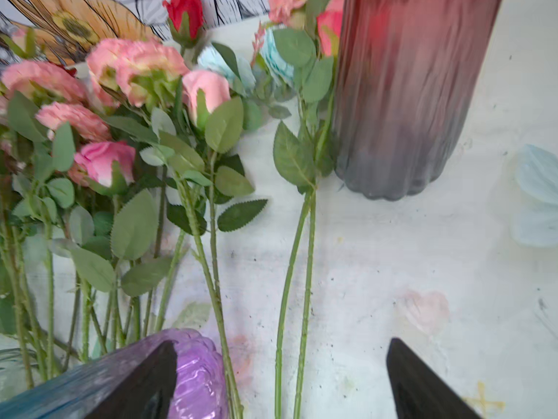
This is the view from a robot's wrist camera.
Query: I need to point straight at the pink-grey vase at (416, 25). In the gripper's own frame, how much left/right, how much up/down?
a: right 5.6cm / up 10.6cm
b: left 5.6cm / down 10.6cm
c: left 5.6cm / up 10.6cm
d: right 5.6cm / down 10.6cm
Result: a: right 5.6cm / up 10.6cm
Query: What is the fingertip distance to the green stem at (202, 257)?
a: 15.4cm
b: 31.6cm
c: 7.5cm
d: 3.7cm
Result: a: 15.4cm
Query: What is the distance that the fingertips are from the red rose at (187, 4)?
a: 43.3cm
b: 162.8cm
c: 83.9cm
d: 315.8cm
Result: a: 43.3cm
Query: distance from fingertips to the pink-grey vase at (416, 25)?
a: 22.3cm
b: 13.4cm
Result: b: 13.4cm
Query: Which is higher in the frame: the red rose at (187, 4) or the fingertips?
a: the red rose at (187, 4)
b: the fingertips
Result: a: the red rose at (187, 4)
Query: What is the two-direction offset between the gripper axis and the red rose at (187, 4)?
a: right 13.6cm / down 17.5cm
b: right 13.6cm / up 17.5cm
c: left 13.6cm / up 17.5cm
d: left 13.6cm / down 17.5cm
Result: c: left 13.6cm / up 17.5cm
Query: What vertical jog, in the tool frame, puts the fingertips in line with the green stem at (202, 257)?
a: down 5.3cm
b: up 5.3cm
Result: a: down 5.3cm
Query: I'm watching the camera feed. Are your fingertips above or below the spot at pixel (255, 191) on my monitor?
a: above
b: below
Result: b: below
